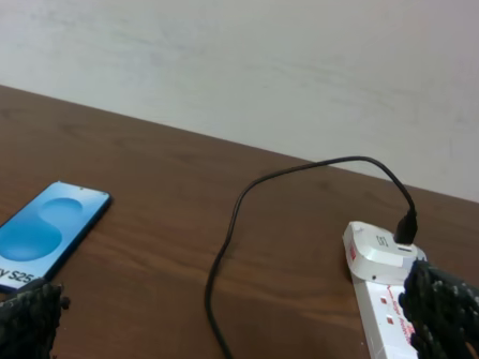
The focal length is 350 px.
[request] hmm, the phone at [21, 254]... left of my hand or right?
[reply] Left.
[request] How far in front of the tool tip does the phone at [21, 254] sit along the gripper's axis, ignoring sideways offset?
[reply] 18.1 cm.
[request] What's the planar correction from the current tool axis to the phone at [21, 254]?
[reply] Left by 17.9 cm, then down by 12.2 cm.
